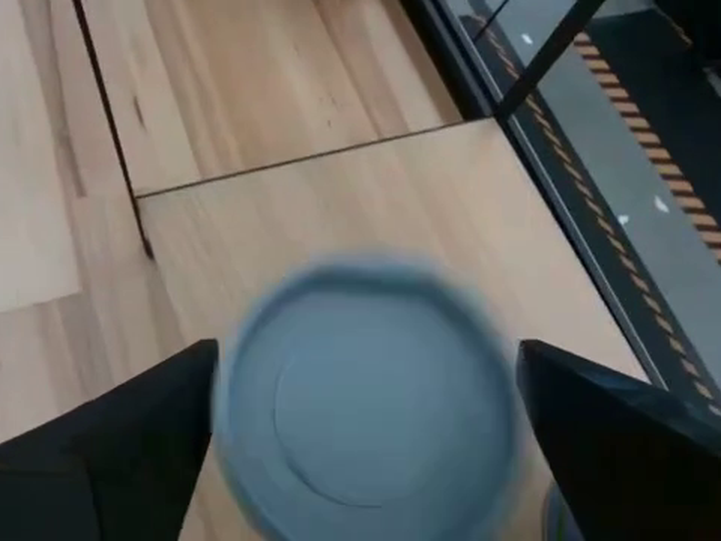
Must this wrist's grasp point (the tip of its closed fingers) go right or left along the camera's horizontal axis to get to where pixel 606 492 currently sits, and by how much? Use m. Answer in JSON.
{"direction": "right", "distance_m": 0.036}

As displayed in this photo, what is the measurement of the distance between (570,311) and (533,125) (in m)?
1.43

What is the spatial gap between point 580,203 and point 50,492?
1.54 meters

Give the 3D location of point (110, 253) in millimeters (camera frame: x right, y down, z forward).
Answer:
(-125, -9, 235)

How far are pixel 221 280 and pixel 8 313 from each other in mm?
107

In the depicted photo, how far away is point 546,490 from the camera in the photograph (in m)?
0.20

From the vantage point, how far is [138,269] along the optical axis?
0.774 ft

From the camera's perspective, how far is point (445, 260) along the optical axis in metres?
0.23

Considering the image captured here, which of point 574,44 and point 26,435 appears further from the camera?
point 574,44

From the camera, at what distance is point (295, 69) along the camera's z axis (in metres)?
0.31

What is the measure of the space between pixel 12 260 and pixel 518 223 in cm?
24.8

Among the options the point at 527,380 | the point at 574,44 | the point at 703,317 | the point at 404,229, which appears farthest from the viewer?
the point at 574,44

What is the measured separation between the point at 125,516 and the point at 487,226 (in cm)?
20.9

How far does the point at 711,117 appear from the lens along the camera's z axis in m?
1.68

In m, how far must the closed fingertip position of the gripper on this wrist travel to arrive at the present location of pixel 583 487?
0.05

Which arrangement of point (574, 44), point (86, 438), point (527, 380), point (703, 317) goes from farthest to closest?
point (574, 44) > point (703, 317) > point (527, 380) > point (86, 438)

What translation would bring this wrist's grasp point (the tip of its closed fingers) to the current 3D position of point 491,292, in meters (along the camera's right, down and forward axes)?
(0.057, -0.009, 0.119)

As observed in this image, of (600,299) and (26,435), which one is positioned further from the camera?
(600,299)

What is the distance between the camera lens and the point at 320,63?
1.037ft

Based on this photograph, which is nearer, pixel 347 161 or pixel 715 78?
pixel 347 161

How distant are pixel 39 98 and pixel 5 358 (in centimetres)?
14.5

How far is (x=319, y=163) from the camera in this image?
0.23m

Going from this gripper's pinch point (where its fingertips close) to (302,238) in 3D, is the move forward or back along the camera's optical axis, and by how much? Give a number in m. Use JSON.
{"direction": "forward", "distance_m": 0.105}

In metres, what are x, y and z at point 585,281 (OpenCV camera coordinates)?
(0.109, 0.006, 0.244)

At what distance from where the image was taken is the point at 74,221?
0.24 m

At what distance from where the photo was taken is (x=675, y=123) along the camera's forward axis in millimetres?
1628

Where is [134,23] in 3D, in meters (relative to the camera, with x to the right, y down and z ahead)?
(-0.140, -0.153, 0.292)
